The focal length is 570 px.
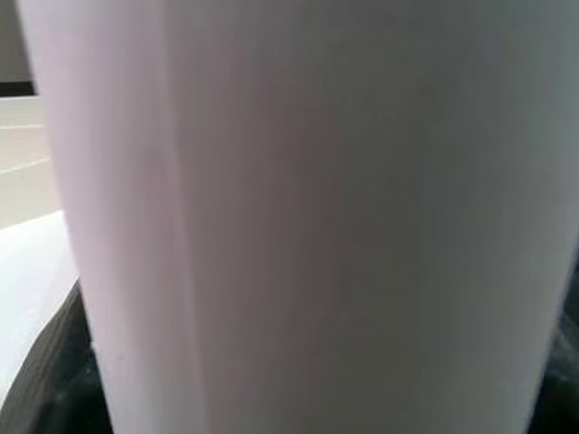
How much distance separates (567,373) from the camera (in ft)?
0.213

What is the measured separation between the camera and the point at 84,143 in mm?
48

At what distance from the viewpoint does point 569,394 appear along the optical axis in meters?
0.065

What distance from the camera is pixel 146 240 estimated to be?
0.161 feet

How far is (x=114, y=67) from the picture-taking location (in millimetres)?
43

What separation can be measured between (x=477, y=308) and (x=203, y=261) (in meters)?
0.025

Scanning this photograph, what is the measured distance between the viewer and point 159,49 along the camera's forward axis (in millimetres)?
40

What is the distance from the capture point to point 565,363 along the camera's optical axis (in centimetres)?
6.5

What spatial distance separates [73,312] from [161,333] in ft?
0.069

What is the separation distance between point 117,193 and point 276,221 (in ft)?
0.048

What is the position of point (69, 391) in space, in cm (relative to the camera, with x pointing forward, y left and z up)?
(5.9, 2.3, -1.9)

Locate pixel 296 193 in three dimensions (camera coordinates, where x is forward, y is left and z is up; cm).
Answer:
(4.4, 0.0, 0.2)

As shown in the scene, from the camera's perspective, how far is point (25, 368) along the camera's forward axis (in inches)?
2.56

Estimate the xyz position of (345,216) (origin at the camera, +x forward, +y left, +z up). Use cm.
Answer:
(4.6, -0.4, 0.0)

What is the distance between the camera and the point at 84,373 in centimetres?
6.1

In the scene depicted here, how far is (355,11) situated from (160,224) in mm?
23
